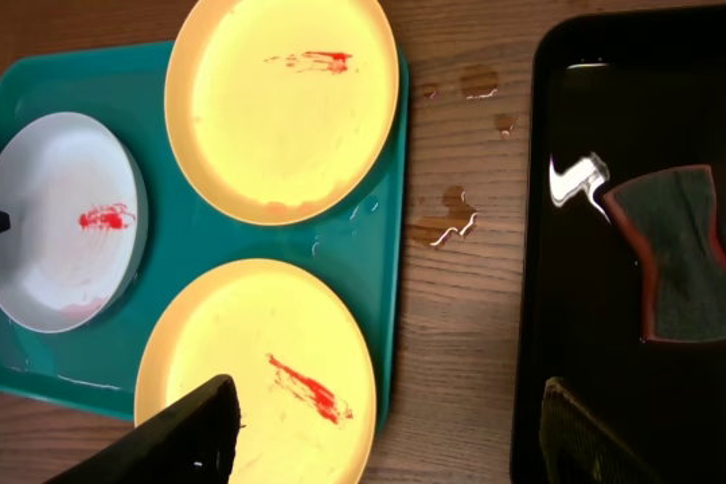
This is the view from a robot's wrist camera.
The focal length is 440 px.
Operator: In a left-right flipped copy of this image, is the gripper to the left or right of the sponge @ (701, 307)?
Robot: Right
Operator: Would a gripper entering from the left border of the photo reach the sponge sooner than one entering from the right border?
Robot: No
